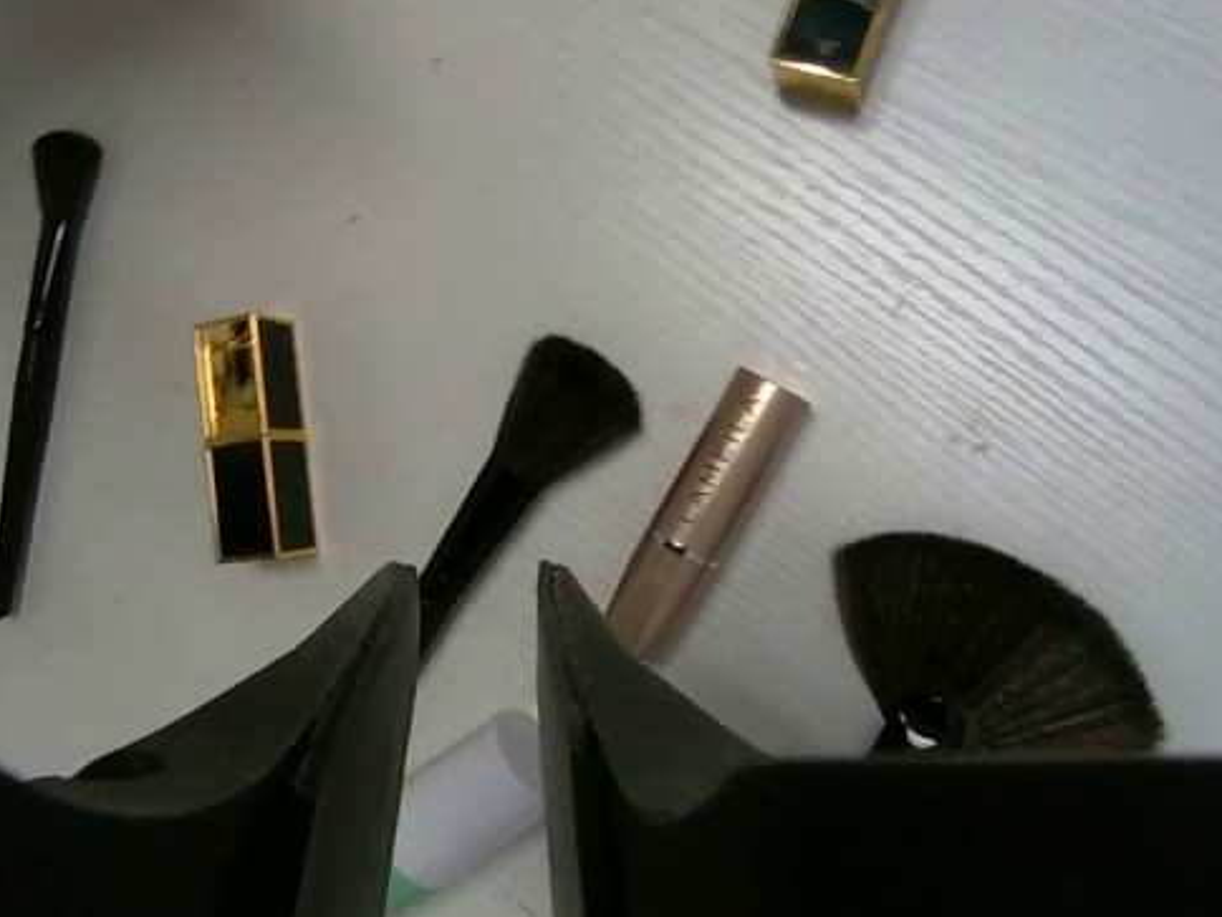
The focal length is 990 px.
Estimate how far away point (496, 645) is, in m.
0.288
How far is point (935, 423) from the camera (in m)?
0.246
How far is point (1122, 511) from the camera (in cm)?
23.1
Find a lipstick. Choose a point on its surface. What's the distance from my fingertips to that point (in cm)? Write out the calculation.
Where the fingertips would meet: pixel (476, 587), depth: about 14.9 cm
Lipstick: pixel (751, 430), depth: about 24.6 cm
Ahead = object depth - fingertip depth = 24.6 - 14.9 = 9.7 cm
Right of the fingertips: about 6.4 cm
Down from the fingertips: about -2.8 cm
Straight-line distance = sqrt(ahead^2 + right^2 + down^2) = sqrt(9.7^2 + 6.4^2 + (-2.8)^2) = 12.0 cm
